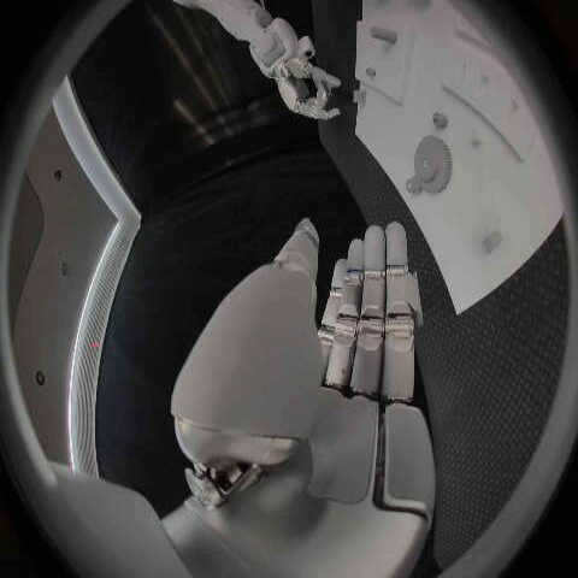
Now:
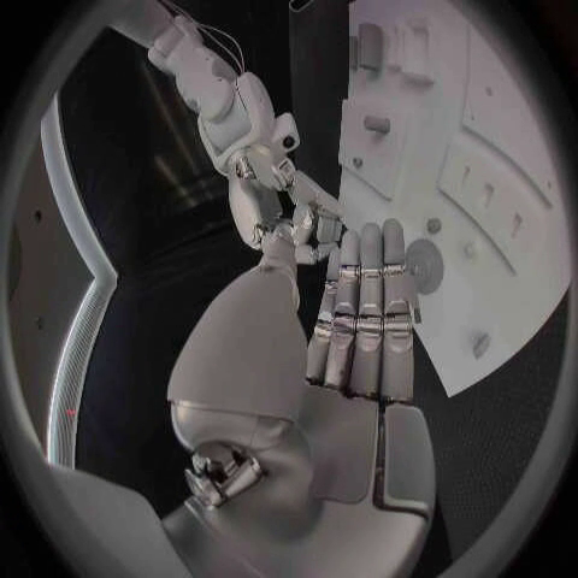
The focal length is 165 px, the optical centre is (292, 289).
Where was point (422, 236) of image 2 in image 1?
[429, 133]
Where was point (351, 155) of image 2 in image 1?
[364, 67]
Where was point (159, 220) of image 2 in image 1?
[178, 160]
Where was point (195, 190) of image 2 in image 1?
[214, 127]
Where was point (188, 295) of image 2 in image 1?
[208, 227]
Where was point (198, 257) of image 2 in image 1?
[218, 192]
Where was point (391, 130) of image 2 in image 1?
[399, 40]
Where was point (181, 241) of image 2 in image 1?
[201, 179]
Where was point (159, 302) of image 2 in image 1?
[180, 236]
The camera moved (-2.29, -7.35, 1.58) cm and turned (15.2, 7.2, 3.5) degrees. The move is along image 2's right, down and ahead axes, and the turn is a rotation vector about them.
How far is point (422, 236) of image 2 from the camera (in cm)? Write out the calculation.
Match in image 1: (429, 133)
Lens distortion: too large to triangulate
Depth ≈ 17.8 cm
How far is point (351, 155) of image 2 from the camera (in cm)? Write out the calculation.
Match in image 1: (364, 67)
Lens distortion: too large to triangulate
Depth ≈ 26.1 cm
